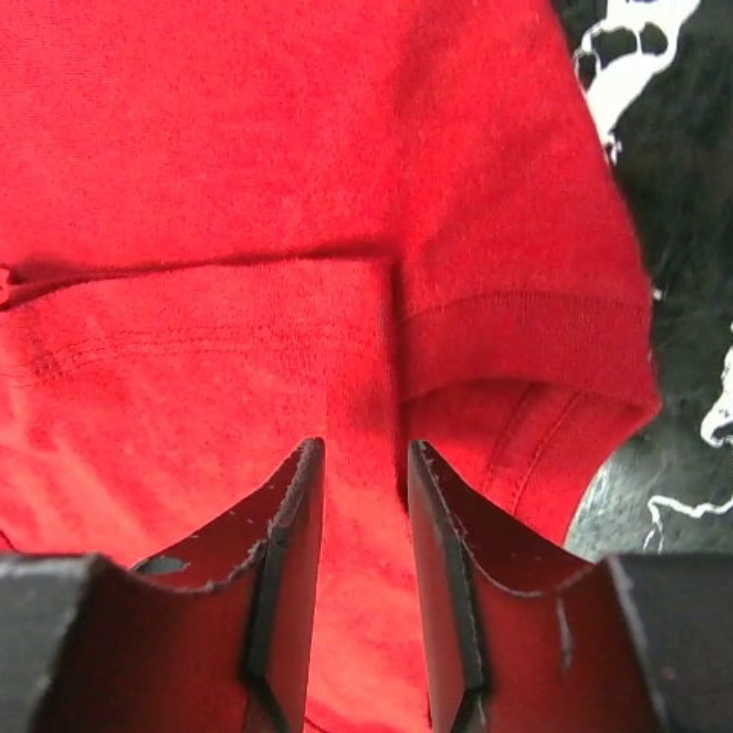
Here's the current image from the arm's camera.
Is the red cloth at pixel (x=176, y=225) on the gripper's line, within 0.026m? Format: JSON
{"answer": false}
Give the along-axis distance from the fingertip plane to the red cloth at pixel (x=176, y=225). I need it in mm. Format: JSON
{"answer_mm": 56}
